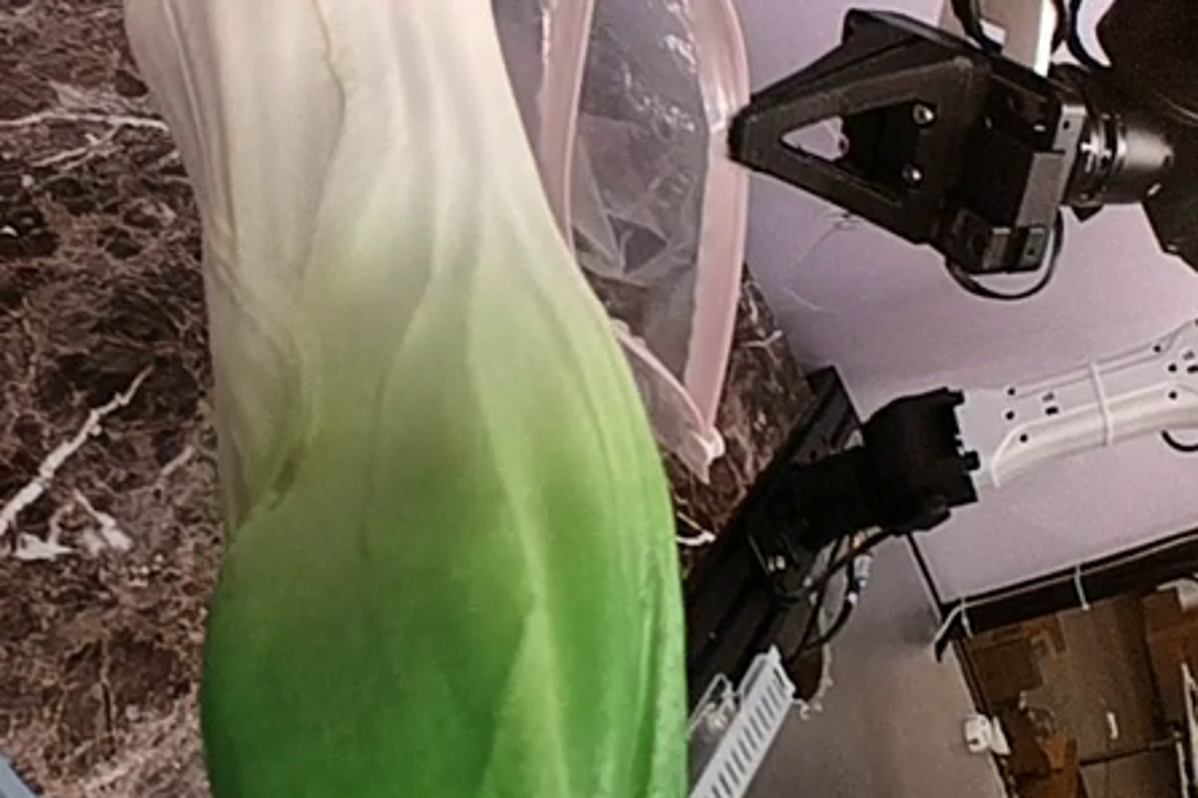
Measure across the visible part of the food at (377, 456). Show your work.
Physical size: about 4.4 cm
Edges: (225, 473), (647, 427)
Size in the image = sqrt((647 - 225)^2 + (473 - 427)^2) = 424 px
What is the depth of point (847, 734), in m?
0.63
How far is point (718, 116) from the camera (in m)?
0.26
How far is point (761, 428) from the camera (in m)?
0.69
